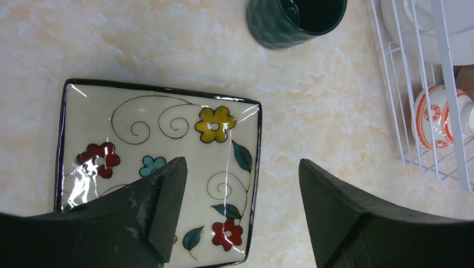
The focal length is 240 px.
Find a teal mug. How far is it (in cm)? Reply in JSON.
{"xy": [285, 22], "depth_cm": 23.9}
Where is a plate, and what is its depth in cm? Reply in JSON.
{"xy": [132, 125], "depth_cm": 25.9}
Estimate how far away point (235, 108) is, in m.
0.293
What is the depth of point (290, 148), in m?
0.348
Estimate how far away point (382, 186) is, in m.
0.423
